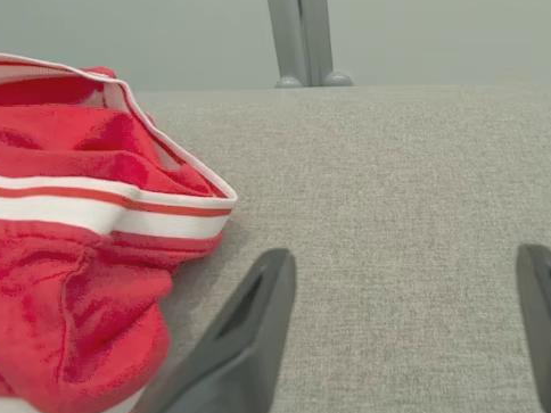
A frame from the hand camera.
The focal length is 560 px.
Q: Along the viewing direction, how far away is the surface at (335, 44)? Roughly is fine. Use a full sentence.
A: The camera sees the surface at (335, 44) at a depth of 75 centimeters.
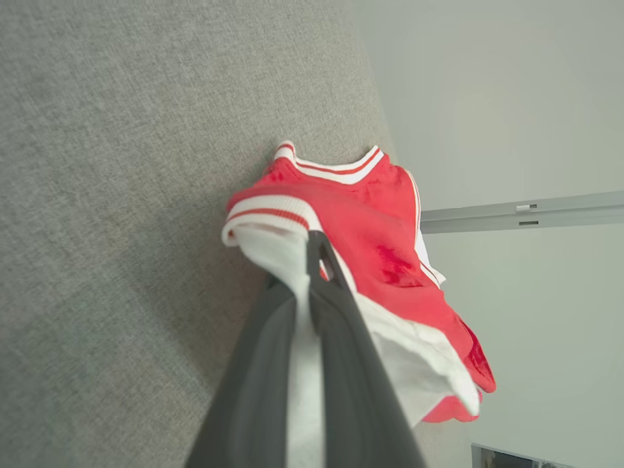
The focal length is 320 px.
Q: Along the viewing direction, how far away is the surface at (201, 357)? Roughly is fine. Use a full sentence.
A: The camera sees the surface at (201, 357) at a depth of 14 centimeters.
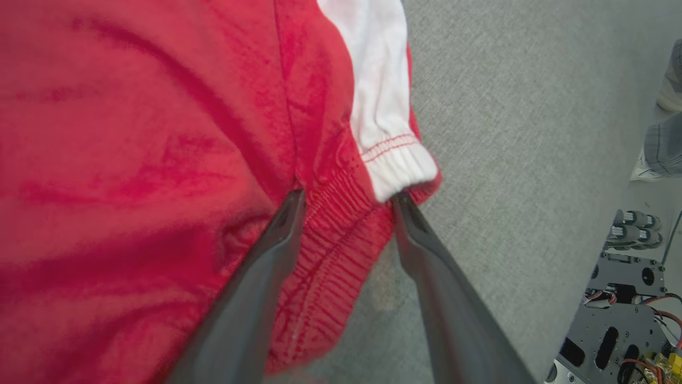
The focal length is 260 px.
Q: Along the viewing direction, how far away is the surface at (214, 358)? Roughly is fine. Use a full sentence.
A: The camera sees the surface at (214, 358) at a depth of 5 centimeters.
